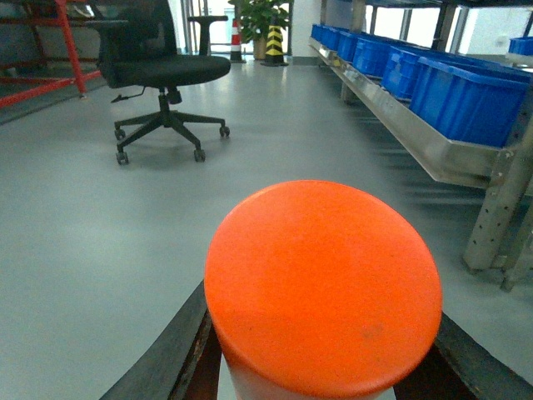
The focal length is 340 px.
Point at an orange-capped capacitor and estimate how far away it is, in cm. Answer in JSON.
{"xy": [323, 287], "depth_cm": 6.1}
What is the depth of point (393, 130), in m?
1.143
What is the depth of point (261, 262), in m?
0.063
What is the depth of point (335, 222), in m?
0.066
